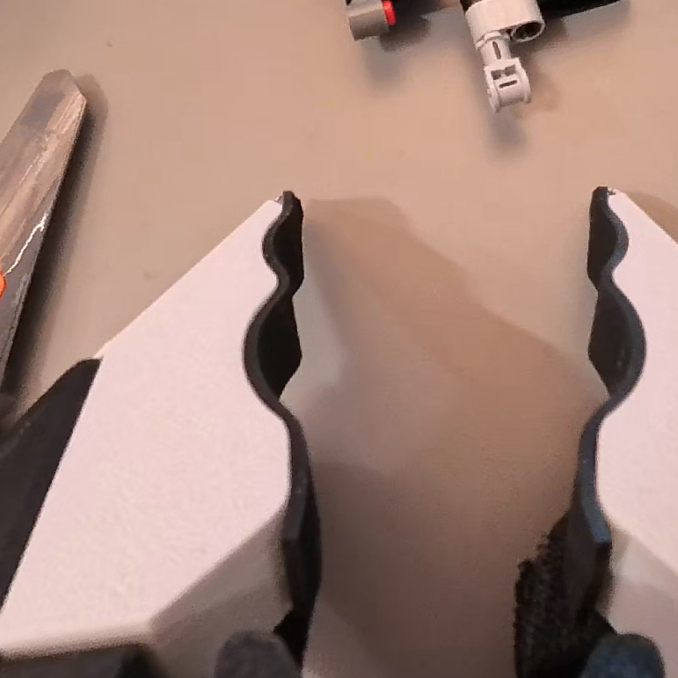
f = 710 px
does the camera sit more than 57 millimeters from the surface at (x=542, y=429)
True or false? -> True.
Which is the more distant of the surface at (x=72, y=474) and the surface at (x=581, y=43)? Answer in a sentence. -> The surface at (x=581, y=43) is more distant.
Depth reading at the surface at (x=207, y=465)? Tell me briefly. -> Roughly 81 millimeters from the viewpoint.
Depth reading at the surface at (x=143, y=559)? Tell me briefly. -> 73 millimeters from the camera.
